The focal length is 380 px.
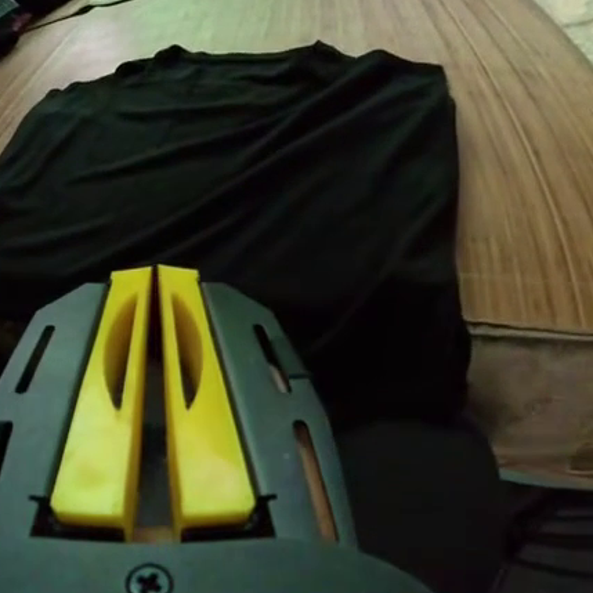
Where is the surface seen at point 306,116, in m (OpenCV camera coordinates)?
(0.020, -0.201, 0.417)

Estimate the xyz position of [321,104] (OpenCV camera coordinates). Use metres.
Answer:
(0.040, -0.218, 0.423)

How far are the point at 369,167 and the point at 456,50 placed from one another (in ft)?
1.086

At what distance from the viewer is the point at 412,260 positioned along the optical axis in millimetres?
305

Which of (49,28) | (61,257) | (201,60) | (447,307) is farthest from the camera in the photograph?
(49,28)

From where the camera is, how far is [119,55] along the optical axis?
0.582m

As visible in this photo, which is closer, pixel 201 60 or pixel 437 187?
pixel 437 187

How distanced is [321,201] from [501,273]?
17.0 centimetres

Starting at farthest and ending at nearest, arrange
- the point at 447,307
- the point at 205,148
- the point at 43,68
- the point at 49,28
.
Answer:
the point at 49,28
the point at 43,68
the point at 205,148
the point at 447,307

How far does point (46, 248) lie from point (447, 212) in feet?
1.317

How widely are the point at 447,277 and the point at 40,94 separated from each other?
0.735 meters

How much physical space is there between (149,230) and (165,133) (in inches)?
6.48

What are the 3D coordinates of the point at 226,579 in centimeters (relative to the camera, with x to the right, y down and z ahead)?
(-0.7, 4.0, 4.5)

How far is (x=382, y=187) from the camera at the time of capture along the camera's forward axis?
0.356 meters

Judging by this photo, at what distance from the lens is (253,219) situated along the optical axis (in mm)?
347

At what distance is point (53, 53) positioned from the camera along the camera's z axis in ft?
2.128

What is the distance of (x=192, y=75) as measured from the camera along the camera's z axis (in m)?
0.496

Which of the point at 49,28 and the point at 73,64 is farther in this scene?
the point at 49,28

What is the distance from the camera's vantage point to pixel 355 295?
0.307 meters

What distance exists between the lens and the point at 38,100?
0.541 m

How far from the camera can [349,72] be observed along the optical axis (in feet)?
1.490

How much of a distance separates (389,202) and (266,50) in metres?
0.364

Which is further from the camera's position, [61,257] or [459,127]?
[459,127]
